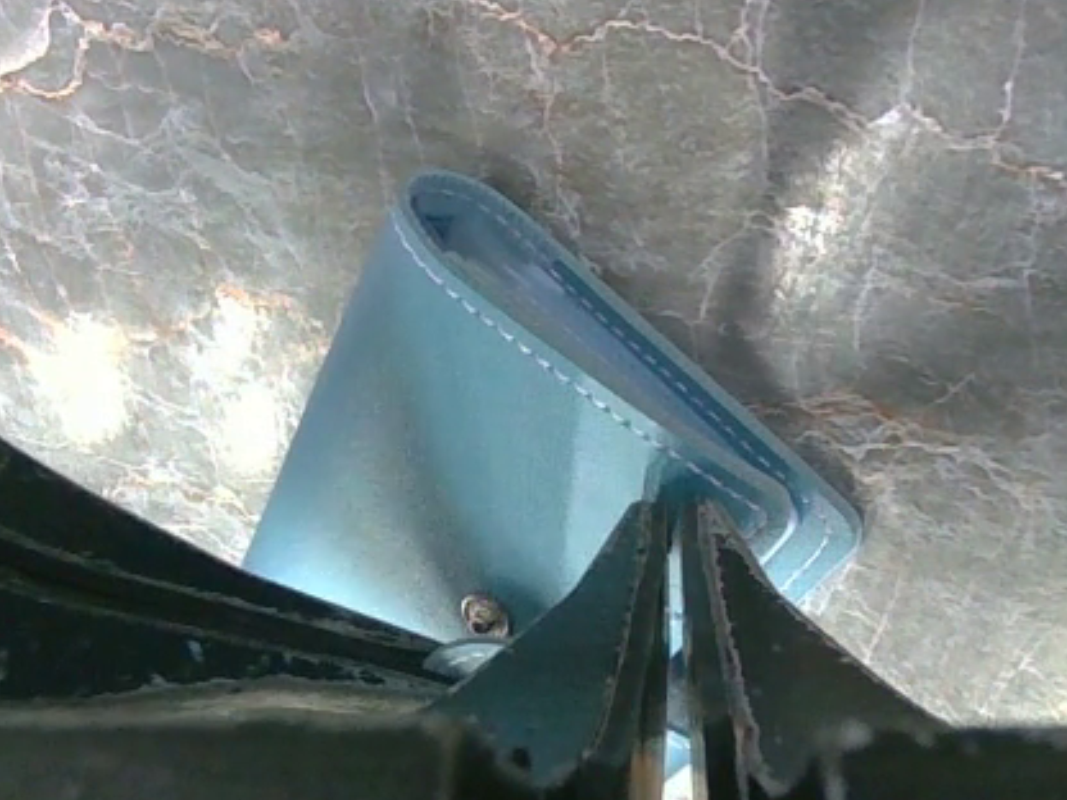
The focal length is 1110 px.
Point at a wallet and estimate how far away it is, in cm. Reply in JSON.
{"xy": [506, 411], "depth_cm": 15.7}
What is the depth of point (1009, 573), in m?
0.15
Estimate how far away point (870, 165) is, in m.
0.13
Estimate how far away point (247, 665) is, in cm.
13.3
